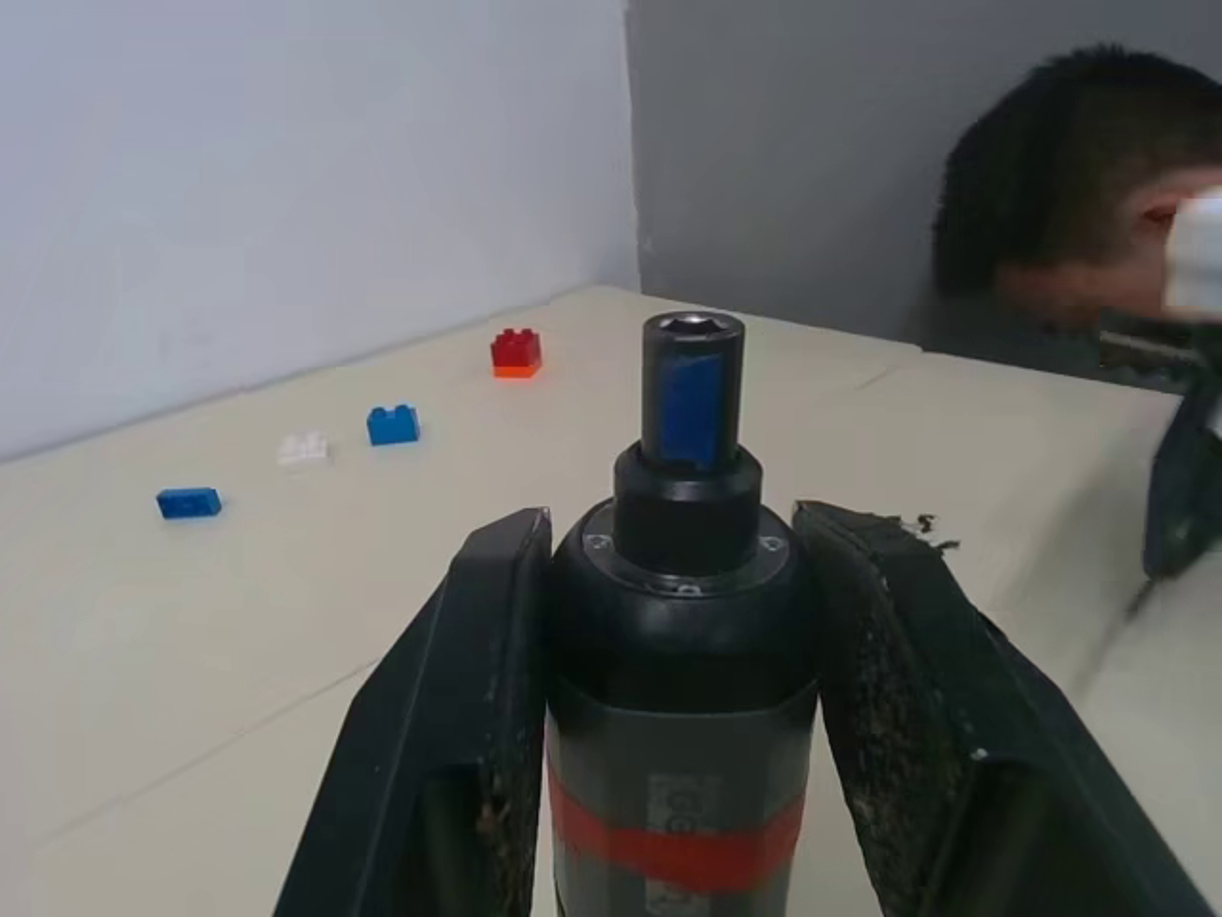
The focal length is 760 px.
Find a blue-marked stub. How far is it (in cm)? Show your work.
Pixel: (690, 377)
Opposite edges: (688, 460), (692, 357)
Span in the image = √((692 − 688)² + (460 − 357)²) = 103 px
Real span ≈ 1.1 cm
Depth = focal length × real span ÷ span in the image = 760 × 1.1 ÷ 103 = 8.1 cm
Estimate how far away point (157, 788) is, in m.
0.245
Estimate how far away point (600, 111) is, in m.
0.753
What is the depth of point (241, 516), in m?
0.408
